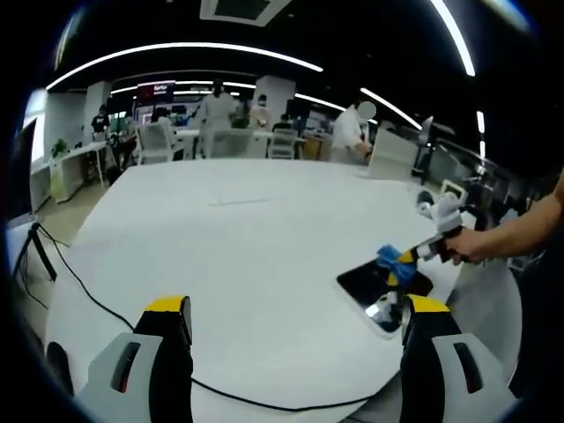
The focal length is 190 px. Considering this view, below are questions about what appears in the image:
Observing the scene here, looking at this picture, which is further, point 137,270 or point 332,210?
point 332,210

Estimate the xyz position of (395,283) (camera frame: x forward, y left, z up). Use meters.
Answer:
(0.343, -0.224, -0.151)

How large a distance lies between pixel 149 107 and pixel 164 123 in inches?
38.49

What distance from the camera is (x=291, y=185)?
81.4 cm

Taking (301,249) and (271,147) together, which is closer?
(301,249)

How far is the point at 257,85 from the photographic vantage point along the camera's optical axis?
5015mm

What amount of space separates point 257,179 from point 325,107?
6.199m

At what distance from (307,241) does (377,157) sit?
102.7 cm

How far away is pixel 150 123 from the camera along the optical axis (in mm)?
1318

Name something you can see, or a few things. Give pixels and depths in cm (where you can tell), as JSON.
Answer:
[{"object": "mirror", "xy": [371, 284]}, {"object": "black cable", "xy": [95, 300]}, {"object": "blue cloth", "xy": [391, 262], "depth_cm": 38.5}]

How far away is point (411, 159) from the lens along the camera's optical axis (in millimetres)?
1432

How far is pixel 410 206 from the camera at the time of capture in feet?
2.879

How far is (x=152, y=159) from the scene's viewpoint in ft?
4.815

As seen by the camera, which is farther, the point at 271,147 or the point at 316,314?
the point at 271,147

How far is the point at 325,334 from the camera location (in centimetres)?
23.5

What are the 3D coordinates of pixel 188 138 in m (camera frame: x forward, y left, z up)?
(2.282, 1.543, 1.114)

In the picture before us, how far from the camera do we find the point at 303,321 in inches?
10.02

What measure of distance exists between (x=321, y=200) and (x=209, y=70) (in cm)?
568.5
